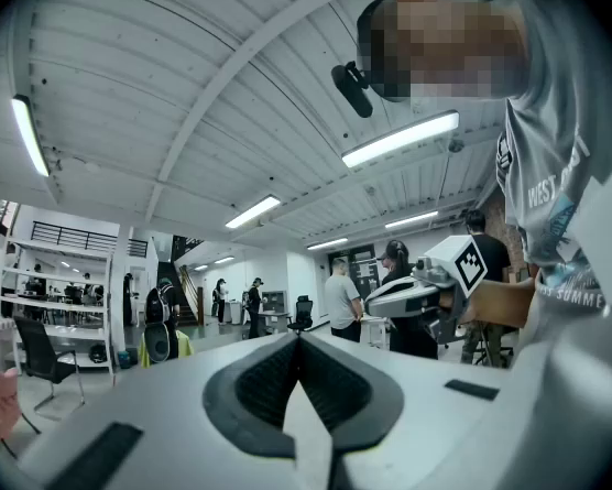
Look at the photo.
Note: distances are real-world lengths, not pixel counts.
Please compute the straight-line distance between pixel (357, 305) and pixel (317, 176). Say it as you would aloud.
One hundred eighty-six centimetres
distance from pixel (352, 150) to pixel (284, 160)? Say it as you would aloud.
Eighty-nine centimetres
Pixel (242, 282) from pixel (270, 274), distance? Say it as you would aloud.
One hundred fourteen centimetres
